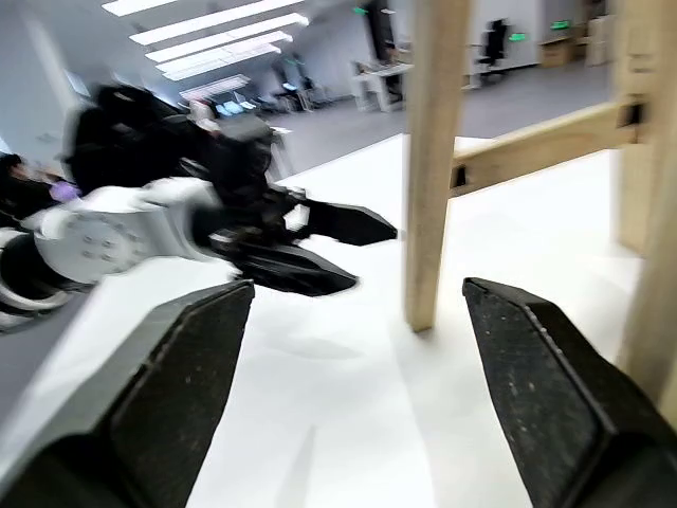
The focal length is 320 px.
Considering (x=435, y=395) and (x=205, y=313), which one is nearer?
(x=205, y=313)

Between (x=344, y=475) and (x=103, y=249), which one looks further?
(x=103, y=249)

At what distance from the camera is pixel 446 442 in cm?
17.2

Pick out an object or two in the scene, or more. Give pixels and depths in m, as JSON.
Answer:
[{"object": "crossbar", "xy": [540, 143], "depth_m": 0.185}]

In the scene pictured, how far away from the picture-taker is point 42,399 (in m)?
0.308

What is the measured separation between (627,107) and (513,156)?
7.2 cm

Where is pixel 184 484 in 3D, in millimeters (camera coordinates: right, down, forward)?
(-34, 44, 66)

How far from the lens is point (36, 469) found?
42 mm

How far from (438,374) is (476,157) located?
13.5cm

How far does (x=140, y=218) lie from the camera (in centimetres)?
23.0

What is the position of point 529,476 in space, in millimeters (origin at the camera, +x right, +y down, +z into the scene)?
(37, 43, 67)

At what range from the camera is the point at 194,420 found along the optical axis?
0.068 meters

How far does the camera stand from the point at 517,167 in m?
0.189

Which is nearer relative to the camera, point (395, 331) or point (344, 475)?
point (344, 475)

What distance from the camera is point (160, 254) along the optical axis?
25.0 centimetres

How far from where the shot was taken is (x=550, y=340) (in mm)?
61

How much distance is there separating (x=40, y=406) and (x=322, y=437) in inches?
11.60

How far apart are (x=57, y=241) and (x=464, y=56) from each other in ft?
0.931
